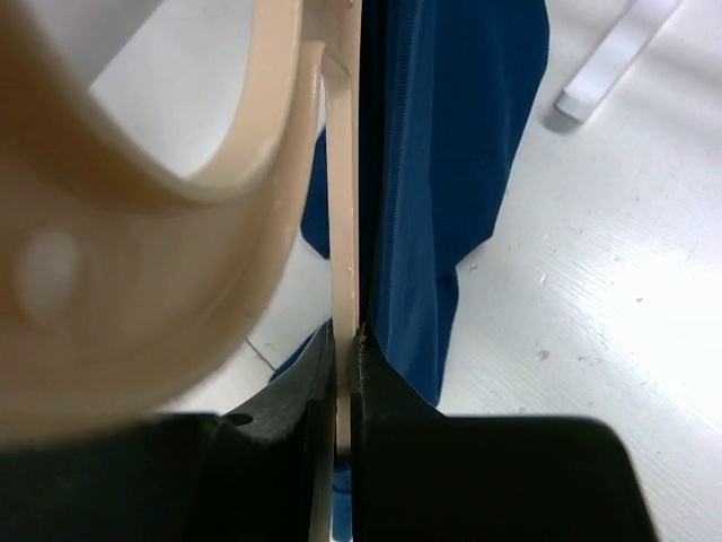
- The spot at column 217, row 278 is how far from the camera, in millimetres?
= 83
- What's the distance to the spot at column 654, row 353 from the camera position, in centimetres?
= 32.6
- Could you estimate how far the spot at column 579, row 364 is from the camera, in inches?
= 13.3
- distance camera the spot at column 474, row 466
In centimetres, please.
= 3.1
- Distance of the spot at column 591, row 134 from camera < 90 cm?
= Yes.
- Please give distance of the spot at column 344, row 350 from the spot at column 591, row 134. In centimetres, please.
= 35.7
